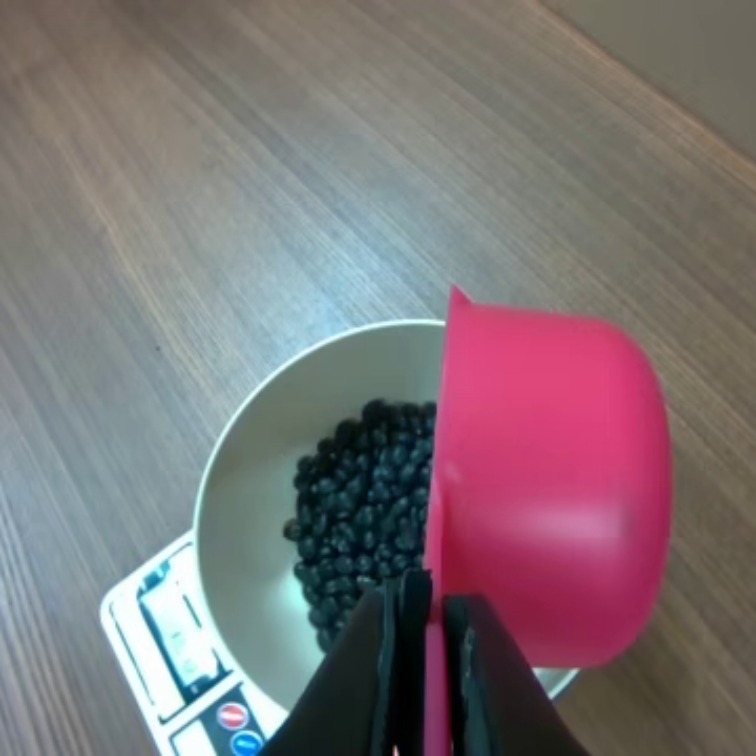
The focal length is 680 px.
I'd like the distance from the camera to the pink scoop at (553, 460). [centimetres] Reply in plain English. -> That's 13 centimeters.
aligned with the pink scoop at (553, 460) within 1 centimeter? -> no
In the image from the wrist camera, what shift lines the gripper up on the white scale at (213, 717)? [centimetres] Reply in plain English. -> That's 10 centimeters left and 20 centimeters down.
